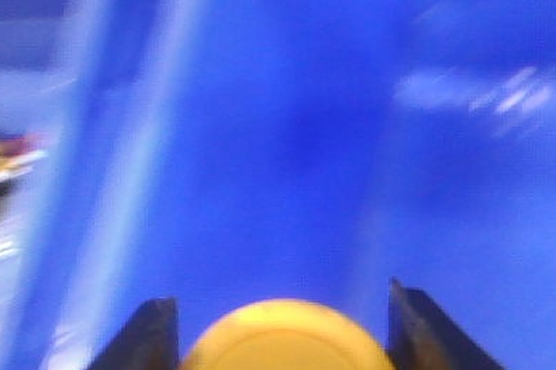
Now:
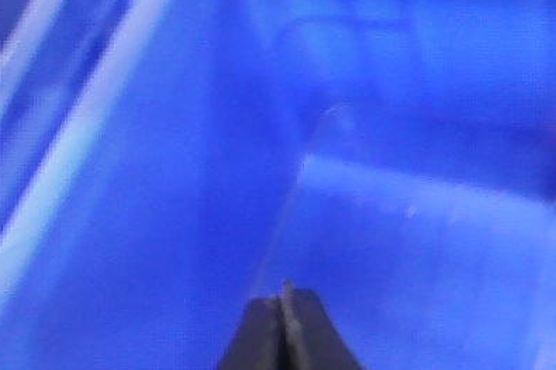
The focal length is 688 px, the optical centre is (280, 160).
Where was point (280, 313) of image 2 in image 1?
on the gripper
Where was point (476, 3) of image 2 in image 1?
out of view
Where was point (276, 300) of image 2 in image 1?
on the gripper
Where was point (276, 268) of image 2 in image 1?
[396, 195]
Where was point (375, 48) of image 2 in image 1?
out of view
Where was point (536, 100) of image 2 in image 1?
out of view
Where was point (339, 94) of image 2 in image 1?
out of view
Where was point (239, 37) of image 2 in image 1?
out of view
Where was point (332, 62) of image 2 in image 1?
out of view
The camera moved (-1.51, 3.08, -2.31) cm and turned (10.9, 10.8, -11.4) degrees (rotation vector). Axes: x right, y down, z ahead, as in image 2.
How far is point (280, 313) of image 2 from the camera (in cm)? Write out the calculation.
Match in image 1: it moves with the camera, so can't triangulate
Depth by eye ≈ 10.6 cm
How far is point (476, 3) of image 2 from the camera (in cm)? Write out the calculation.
Match in image 1: out of view, so can't triangulate
Depth by eye ≈ 28.8 cm
